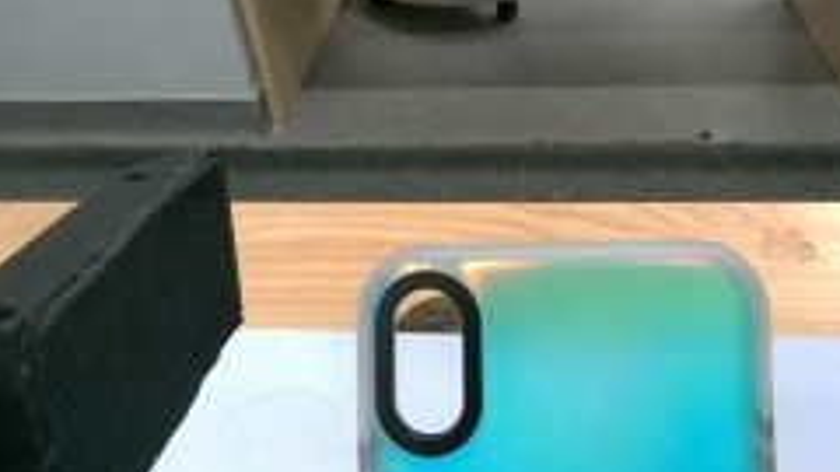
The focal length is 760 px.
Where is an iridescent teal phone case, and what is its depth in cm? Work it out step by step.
Pixel: (600, 452)
Endpoints: (362, 395), (768, 395)
Span in pixels = 768 - 362 = 406 px
True span ≈ 7.3 cm
Depth = focal length × true span / span in pixels = 760 × 7.3 / 406 = 13.7 cm
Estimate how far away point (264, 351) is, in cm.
27.8
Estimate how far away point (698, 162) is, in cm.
139.2
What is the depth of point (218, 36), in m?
1.407
